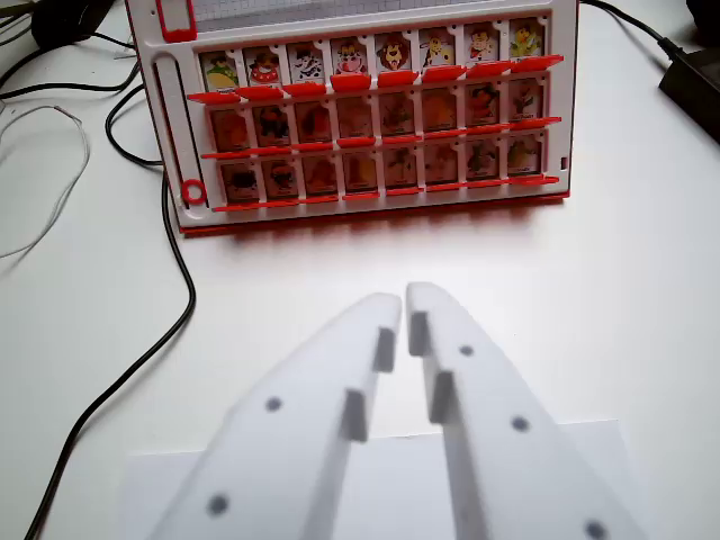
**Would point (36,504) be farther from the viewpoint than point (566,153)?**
no

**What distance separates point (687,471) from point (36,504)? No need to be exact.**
37 cm

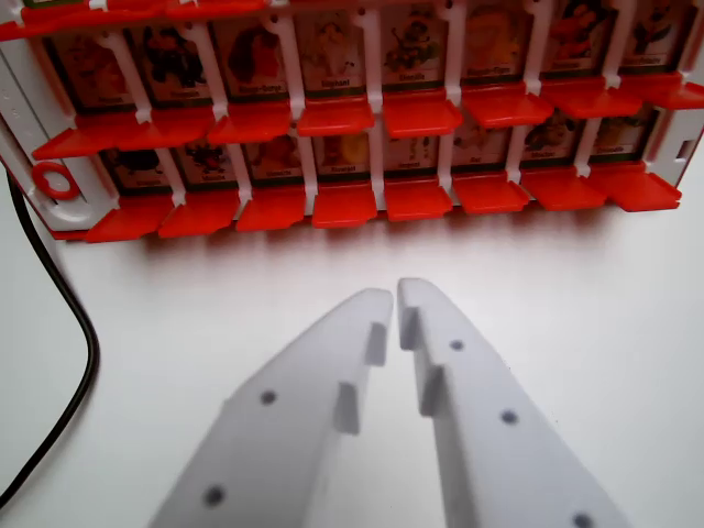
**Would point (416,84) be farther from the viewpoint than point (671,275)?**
no

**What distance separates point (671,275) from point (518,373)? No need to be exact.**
9 cm

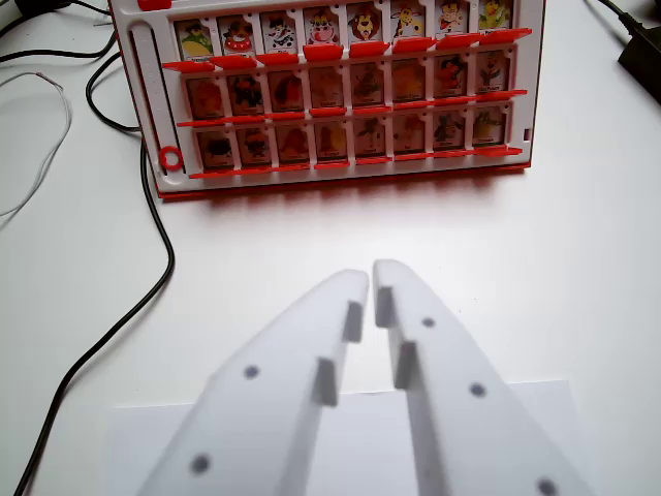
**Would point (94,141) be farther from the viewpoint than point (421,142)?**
yes

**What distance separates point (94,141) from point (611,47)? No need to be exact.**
52 cm

